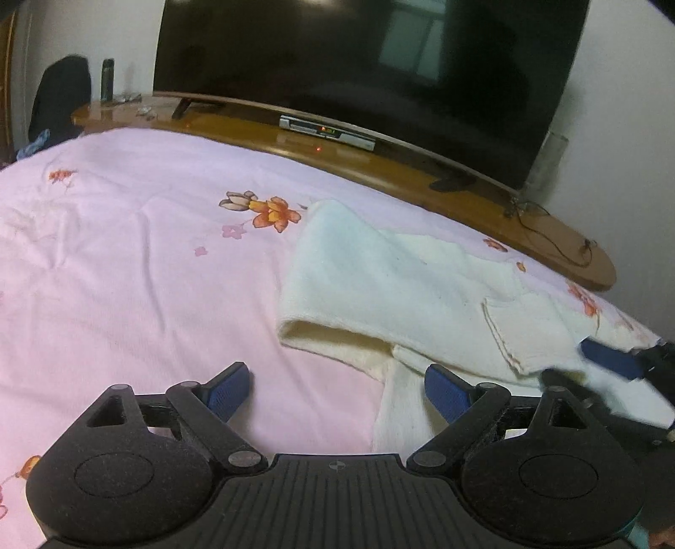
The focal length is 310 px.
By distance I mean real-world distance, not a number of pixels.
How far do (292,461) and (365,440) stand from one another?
0.278ft

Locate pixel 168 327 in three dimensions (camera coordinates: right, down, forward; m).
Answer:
(-0.091, 0.021, 0.152)

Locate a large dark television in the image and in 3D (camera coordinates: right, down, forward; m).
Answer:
[358,63], at (0.052, -0.551, 0.626)

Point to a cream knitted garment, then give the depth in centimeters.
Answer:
(400, 287), 21.4 centimeters

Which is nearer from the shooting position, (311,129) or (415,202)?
(415,202)

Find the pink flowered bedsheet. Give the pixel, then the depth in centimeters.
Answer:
[126,274], 16.9 centimeters

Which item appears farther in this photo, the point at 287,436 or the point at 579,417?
the point at 287,436

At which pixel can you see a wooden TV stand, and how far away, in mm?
(422, 177), 729 mm

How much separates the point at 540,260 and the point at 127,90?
181.8 cm

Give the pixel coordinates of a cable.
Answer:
(548, 236)

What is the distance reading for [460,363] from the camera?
175 millimetres

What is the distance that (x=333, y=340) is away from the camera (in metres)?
0.173

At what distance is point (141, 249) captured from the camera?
18.9 centimetres

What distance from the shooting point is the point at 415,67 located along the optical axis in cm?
59.4

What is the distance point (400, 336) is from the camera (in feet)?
0.578

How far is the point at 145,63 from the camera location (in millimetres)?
963

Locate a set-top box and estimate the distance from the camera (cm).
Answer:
(327, 131), 76.1 cm

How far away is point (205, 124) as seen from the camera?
0.745m

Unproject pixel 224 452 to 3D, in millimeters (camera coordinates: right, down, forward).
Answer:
(-26, 38, 62)

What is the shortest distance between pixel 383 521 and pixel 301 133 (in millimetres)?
880

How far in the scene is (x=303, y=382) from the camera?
15.1 cm

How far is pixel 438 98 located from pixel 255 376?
2.449ft

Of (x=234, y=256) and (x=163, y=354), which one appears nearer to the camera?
(x=163, y=354)
